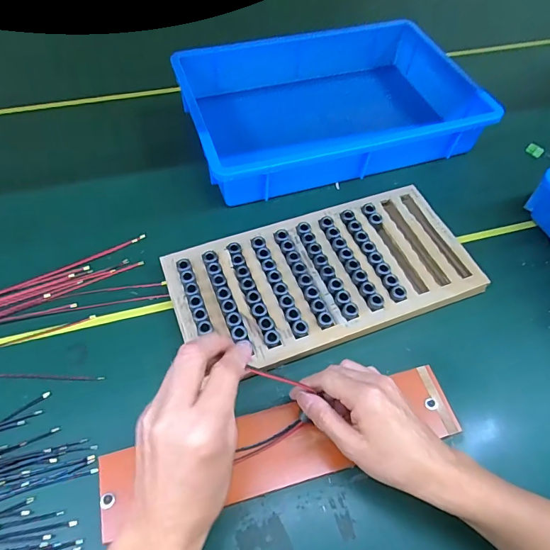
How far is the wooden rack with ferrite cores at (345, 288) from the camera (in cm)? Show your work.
Endpoints: (178, 326), (460, 242)
Physical span ≈ 35.9 cm
Span in the image = √((460 - 178)² + (326 - 242)²) = 294 px
Focal length ≈ 400 px
Depth = focal length · physical span / span in the image = 400 · 35.9 / 294 = 48.8 cm
